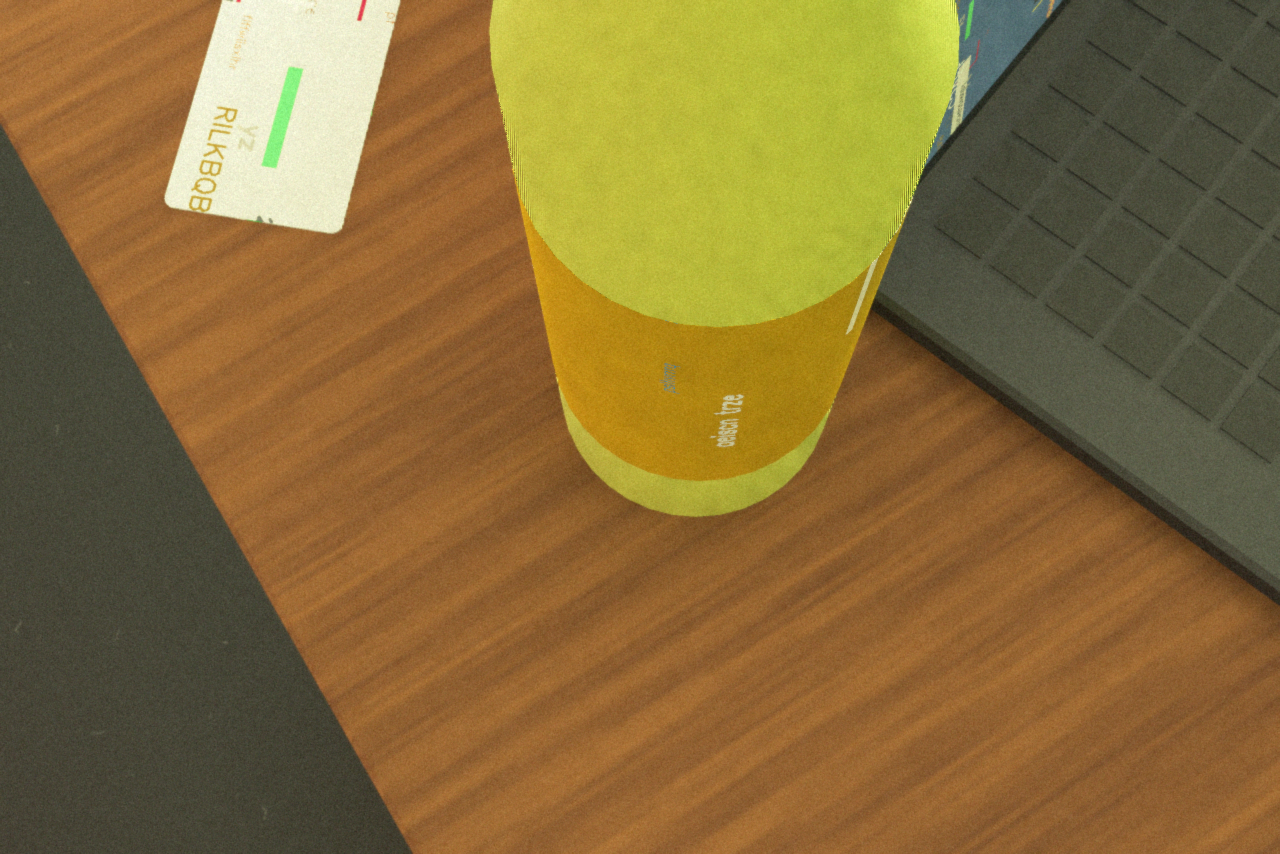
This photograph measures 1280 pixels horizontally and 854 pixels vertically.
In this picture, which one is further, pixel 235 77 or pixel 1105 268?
pixel 235 77

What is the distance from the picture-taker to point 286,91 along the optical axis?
44.2 cm

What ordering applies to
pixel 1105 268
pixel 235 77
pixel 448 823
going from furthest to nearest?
pixel 235 77 > pixel 1105 268 > pixel 448 823

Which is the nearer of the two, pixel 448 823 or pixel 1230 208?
pixel 448 823

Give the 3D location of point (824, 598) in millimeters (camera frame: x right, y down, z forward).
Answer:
(50, 47, 398)

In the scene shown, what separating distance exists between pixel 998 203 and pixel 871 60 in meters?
0.22

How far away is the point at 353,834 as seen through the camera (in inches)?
47.50

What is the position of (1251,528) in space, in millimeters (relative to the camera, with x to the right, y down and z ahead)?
(162, 27, 389)

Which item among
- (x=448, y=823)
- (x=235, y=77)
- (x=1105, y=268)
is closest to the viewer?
(x=448, y=823)

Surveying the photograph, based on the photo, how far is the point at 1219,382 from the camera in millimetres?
400

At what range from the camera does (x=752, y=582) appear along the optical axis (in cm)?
39.9

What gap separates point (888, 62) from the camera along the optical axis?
212 millimetres

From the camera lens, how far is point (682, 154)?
0.21 m

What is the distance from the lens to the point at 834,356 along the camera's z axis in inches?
12.15

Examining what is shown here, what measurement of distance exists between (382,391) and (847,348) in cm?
15.5

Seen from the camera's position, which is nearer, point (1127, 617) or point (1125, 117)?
point (1127, 617)

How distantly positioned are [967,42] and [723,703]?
18.4cm

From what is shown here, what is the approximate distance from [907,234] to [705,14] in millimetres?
229

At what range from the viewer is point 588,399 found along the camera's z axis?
1.110 feet

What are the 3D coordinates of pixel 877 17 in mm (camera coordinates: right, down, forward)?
(33, -57, 205)

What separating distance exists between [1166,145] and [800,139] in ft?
0.81

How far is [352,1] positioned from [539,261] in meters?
0.21

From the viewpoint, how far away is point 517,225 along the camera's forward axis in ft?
1.41
